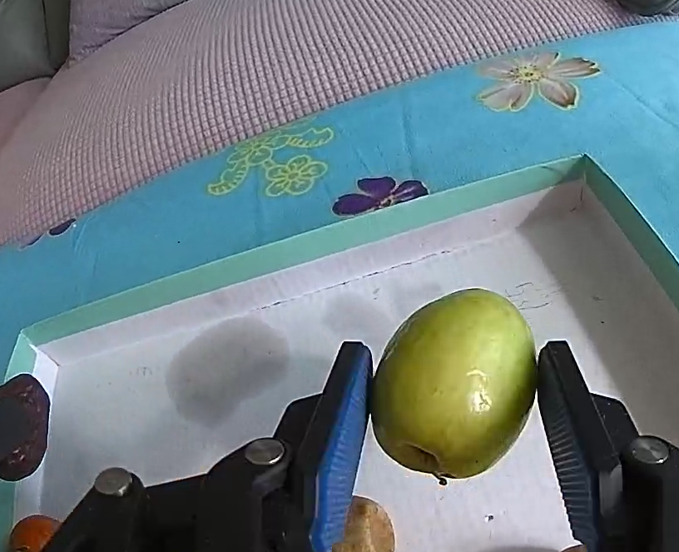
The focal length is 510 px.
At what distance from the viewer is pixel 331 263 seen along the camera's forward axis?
0.722 feet

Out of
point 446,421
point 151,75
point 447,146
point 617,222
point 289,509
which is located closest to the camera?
point 289,509

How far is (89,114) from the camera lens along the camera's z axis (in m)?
0.446

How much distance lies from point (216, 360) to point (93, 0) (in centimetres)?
61.4

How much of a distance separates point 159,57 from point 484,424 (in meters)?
0.500

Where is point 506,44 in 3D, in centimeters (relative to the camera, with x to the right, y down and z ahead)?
(12.3, -17.7, 34.6)

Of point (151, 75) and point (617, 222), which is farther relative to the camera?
point (151, 75)

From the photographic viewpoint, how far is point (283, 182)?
0.938ft

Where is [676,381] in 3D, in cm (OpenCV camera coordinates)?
(11.5, 4.0, 14.8)

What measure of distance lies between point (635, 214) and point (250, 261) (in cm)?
15.7

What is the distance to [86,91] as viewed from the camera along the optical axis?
1.618 ft

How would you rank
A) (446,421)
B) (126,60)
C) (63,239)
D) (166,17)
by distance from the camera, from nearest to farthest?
(446,421) < (63,239) < (126,60) < (166,17)

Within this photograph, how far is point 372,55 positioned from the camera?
363mm

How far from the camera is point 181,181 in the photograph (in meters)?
0.320

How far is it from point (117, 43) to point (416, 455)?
0.654 meters

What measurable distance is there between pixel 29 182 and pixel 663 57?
0.532m

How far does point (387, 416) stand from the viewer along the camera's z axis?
108mm

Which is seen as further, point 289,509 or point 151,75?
point 151,75

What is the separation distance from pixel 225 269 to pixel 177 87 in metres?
0.269

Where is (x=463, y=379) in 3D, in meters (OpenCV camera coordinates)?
(0.025, 0.022, 0.103)

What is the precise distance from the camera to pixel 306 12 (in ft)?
1.417

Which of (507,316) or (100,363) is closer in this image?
(507,316)

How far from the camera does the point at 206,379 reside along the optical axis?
21.5cm
